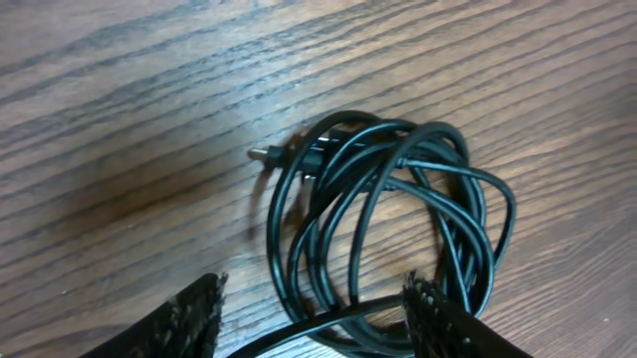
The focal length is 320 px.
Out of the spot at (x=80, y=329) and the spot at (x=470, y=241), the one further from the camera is the spot at (x=470, y=241).
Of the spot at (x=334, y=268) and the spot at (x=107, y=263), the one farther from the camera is the spot at (x=334, y=268).
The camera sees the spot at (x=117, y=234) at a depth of 12.5cm.
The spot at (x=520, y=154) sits 19.1cm from the camera.
